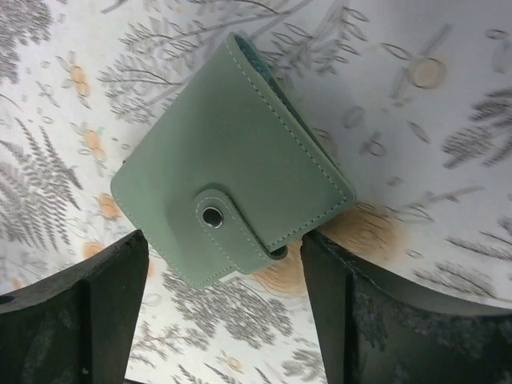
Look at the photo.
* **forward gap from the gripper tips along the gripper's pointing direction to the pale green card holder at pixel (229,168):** 1.0 cm
